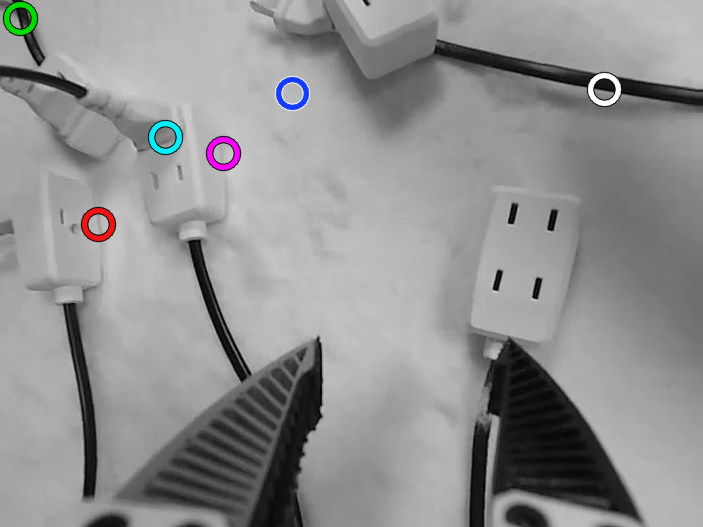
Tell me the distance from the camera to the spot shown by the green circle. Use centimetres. Around 22.9 centimeters
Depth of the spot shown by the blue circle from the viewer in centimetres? Around 19.0 centimeters
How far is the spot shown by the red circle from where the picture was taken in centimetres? Around 21.4 centimeters
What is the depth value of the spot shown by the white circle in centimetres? Around 15.9 centimeters
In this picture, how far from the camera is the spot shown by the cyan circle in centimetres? Around 18.8 centimeters
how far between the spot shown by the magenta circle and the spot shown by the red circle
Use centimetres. Around 6.5 centimeters
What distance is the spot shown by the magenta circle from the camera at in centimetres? Around 19.8 centimeters
